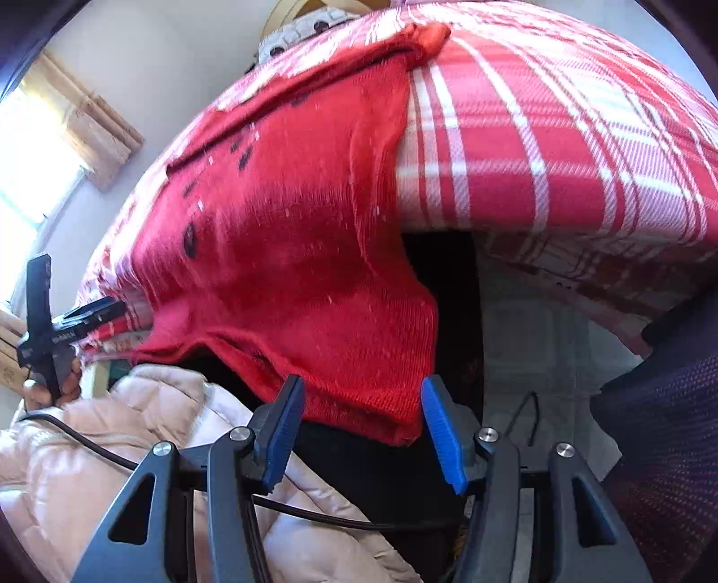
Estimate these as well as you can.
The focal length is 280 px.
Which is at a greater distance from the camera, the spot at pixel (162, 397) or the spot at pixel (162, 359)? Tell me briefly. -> The spot at pixel (162, 359) sits farther back.
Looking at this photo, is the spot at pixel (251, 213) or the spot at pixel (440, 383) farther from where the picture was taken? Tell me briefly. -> The spot at pixel (251, 213).
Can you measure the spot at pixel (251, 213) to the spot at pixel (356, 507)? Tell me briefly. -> That's roughly 19.7cm.
